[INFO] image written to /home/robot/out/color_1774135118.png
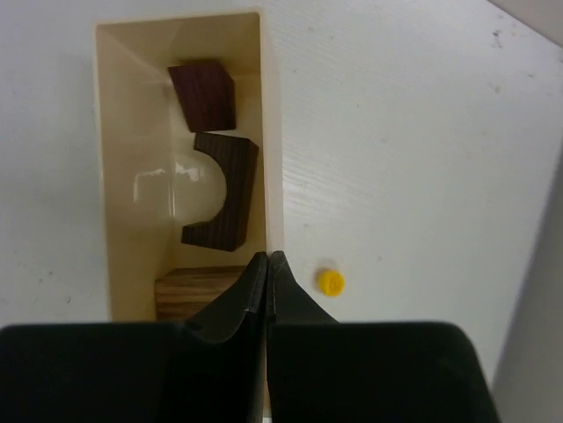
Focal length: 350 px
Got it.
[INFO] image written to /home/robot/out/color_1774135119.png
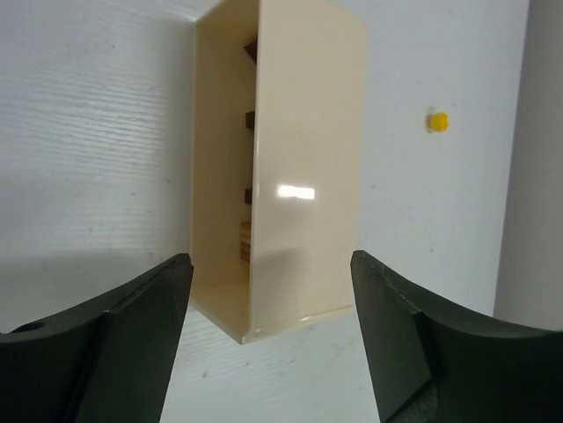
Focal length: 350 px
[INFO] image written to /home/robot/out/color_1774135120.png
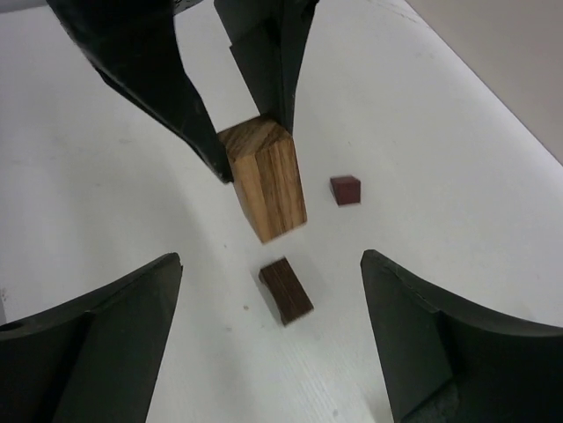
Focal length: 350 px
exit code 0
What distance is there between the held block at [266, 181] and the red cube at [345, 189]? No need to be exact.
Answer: 10 inches.
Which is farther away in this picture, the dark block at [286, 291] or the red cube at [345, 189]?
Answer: The red cube.
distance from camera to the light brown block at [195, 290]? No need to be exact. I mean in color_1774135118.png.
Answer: 7 inches.
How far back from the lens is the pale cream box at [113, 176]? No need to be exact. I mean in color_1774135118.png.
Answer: 6 inches.
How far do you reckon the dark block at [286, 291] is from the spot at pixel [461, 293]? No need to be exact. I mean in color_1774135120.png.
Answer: 8 inches.
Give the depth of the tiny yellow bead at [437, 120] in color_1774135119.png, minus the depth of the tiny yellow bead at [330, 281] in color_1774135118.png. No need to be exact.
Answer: 4 inches.
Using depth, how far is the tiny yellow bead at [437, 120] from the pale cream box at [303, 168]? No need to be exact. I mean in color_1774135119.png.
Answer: 9 inches.
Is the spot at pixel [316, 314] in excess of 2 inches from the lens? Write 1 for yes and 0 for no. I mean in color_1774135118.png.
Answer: 1
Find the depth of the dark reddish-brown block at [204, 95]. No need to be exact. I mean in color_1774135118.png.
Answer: 7 inches.
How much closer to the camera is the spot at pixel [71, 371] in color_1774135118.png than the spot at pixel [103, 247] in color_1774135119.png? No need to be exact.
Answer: 6 inches.
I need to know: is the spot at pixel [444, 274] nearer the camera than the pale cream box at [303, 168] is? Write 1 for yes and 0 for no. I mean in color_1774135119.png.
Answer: 0
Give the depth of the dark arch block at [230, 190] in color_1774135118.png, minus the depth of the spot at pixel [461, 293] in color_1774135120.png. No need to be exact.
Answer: -8 inches.
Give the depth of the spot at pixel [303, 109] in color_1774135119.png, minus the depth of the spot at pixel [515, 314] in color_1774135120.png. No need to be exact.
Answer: -9 inches.
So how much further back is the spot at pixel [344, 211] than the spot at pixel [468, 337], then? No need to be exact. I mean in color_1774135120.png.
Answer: 14 inches.
